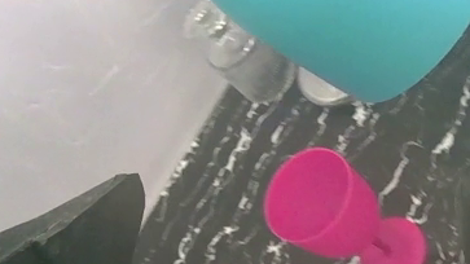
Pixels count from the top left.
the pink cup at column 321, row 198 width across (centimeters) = 7
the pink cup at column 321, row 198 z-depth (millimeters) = 517
